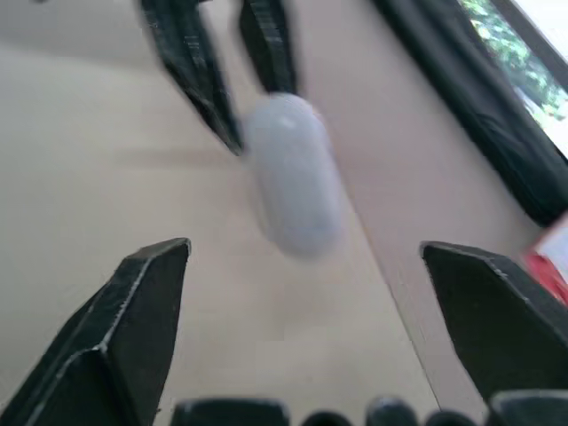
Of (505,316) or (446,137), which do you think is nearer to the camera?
(505,316)

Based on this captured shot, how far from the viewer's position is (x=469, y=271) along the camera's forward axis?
0.080 meters

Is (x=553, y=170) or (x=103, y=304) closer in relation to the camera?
(x=103, y=304)

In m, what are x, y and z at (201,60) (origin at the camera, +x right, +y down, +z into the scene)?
(-0.031, -0.055, 0.126)

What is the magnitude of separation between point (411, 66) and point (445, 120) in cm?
8.3

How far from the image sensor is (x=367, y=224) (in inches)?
10.56

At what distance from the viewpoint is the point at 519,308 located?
6.5 centimetres

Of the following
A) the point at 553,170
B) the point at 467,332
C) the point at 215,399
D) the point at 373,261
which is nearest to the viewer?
the point at 215,399

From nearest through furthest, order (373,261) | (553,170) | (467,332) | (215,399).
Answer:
(215,399) → (467,332) → (373,261) → (553,170)

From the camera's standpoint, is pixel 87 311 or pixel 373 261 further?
pixel 373 261

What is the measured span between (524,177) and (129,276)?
0.408 meters

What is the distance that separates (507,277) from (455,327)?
2.3cm

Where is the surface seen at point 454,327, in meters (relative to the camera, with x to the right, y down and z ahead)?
(0.042, 0.029, 0.086)

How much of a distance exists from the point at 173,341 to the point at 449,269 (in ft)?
0.235

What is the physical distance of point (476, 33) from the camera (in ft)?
1.456

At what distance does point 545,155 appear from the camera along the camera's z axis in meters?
0.373

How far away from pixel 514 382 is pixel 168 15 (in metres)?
0.145

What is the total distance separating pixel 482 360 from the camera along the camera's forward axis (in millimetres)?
76

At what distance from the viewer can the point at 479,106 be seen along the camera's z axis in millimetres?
377

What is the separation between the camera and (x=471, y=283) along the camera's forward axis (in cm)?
7.9

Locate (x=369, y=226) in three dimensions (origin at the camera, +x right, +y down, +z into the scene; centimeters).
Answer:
(6.4, 1.1, 26.8)

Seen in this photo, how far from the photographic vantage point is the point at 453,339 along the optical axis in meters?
0.088
